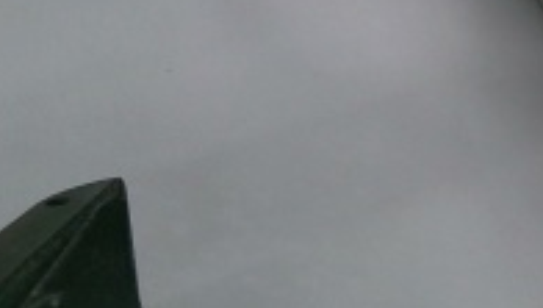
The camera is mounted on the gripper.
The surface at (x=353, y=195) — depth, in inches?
6.4
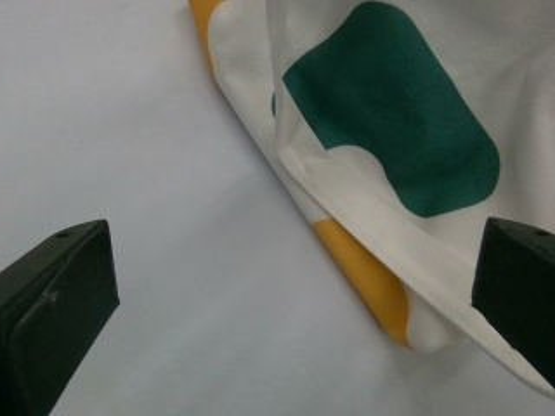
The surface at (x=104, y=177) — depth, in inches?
8.2
